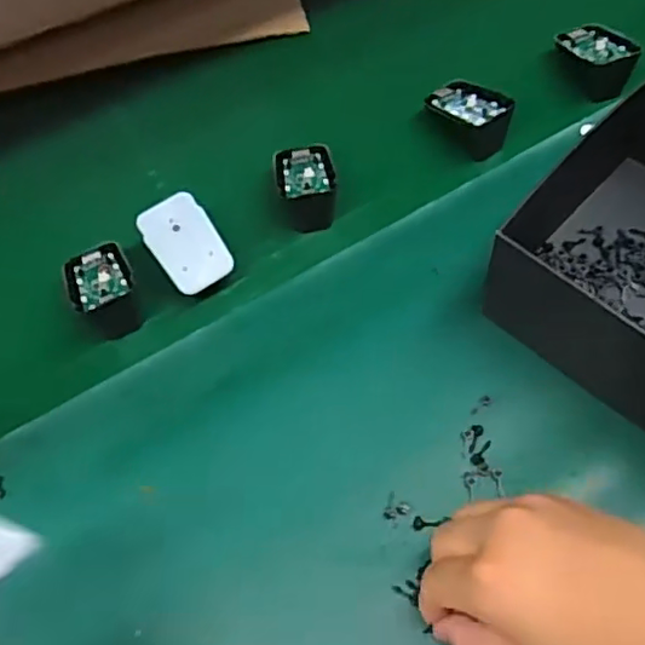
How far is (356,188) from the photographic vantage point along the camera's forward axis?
53.3 cm

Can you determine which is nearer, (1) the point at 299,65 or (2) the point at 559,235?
(2) the point at 559,235

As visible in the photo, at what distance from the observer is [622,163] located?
20.14 inches

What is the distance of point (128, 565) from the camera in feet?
1.373

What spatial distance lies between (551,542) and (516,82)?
40.3cm

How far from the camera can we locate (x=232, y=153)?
560 millimetres

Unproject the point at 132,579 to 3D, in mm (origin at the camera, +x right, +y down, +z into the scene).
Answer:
(-113, 153, 416)

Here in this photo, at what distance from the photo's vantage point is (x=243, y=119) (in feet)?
1.885

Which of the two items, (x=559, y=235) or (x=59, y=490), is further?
(x=559, y=235)

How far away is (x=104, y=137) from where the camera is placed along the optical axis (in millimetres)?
574

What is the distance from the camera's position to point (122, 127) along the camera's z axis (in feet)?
1.891

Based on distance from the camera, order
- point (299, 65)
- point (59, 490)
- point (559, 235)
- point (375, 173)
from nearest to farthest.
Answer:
1. point (59, 490)
2. point (559, 235)
3. point (375, 173)
4. point (299, 65)

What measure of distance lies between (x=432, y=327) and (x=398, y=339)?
24 millimetres

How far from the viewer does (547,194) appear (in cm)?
42.2

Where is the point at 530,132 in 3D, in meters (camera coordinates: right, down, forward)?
(0.165, -0.151, 0.541)

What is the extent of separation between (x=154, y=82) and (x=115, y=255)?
188mm

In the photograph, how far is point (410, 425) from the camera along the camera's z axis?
0.438 metres

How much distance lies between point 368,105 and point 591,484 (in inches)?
13.49

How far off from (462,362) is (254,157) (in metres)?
0.245

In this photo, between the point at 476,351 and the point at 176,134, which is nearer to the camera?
the point at 476,351

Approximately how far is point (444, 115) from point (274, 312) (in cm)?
20.4

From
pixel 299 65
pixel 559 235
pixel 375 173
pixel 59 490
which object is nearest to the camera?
pixel 59 490

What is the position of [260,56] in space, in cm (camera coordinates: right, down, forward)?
(-5.4, -23.5, 60.3)
